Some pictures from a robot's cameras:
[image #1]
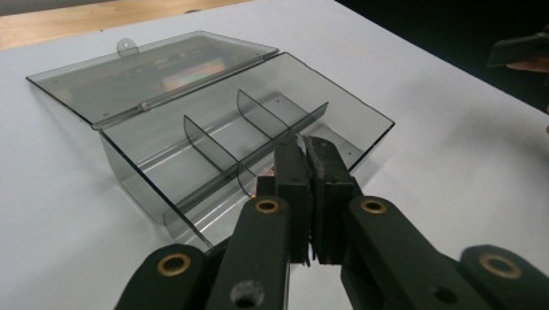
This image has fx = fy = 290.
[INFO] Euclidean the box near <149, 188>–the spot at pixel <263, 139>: 12 centimeters
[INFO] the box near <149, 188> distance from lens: 16 centimeters
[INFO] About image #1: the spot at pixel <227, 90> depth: 24 centimeters
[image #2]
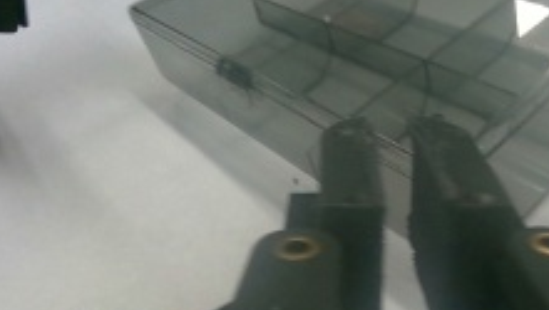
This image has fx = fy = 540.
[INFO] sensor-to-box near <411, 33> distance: 27 centimeters
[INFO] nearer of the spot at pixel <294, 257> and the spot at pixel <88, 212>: the spot at pixel <294, 257>
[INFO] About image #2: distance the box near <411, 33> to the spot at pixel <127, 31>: 19 centimeters
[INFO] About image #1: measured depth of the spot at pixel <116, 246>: 17 centimeters
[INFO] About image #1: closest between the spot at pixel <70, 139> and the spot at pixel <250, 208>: the spot at pixel <250, 208>
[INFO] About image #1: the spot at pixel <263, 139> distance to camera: 26 centimeters
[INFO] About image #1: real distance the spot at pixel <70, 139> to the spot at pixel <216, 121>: 11 centimeters
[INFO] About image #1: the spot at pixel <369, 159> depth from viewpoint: 28 centimeters
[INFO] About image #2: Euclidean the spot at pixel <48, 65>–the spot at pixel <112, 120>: 10 centimeters
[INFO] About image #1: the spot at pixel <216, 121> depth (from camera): 26 centimeters
